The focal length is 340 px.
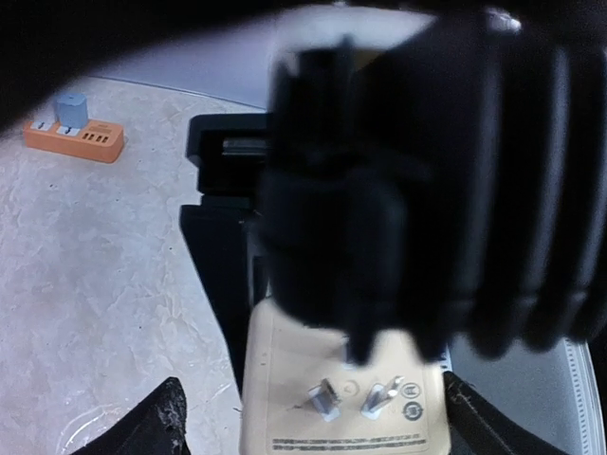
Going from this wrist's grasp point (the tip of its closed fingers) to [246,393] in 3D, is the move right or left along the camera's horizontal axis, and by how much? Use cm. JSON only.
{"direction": "left", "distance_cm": 1.7}

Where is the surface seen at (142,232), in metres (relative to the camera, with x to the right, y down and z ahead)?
(-0.190, 0.005, 0.364)

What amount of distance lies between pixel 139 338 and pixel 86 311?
0.216 feet

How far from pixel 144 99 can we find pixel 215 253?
513mm

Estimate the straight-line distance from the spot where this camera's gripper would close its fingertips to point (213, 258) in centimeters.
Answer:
5.1

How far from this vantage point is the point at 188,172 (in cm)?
43.6

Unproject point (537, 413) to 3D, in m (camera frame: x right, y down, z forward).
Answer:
(0.378, 0.301, 0.393)

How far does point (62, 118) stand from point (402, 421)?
498mm

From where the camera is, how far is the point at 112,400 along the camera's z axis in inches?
9.96

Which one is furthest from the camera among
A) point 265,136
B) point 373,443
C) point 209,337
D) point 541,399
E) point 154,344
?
point 541,399

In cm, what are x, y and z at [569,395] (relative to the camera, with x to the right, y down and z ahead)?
(49.8, 31.5, 43.5)

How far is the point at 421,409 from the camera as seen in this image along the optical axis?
0.253 ft

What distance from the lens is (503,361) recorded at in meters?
0.431

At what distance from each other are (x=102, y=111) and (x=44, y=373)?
394 mm

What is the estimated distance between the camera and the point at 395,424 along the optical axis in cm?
7.5

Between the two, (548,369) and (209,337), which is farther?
(548,369)

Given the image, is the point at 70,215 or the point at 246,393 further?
the point at 70,215

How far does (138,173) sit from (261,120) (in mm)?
378

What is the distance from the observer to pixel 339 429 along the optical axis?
7.4 cm

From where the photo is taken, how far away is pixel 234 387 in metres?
0.305

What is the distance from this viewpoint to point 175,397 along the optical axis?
3.09 inches

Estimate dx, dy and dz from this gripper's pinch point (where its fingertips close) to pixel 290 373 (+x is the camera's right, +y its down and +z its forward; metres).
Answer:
(-0.005, -0.013, -0.012)

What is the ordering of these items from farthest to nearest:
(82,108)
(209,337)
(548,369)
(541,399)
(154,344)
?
(548,369)
(541,399)
(82,108)
(209,337)
(154,344)

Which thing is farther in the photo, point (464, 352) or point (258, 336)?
point (464, 352)

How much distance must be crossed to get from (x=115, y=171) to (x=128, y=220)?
0.279 feet

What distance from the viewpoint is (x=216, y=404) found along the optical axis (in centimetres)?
28.9

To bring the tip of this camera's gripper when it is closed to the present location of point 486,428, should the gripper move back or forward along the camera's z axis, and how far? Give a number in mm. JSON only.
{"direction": "back", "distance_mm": 36}
